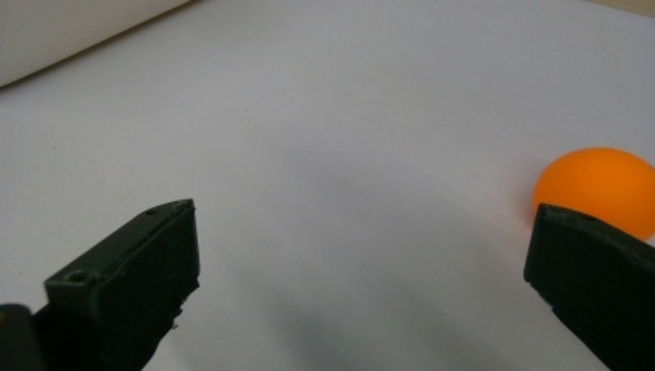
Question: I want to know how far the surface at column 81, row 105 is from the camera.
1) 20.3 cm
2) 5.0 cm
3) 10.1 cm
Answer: 1

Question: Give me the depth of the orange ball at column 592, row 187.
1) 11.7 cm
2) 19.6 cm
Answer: 1

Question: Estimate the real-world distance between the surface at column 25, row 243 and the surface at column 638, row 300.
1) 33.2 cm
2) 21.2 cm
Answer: 2

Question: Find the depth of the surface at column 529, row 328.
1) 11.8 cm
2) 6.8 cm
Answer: 1

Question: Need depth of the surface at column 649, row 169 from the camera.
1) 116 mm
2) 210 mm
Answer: 1

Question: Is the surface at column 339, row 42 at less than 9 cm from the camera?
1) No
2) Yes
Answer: 1

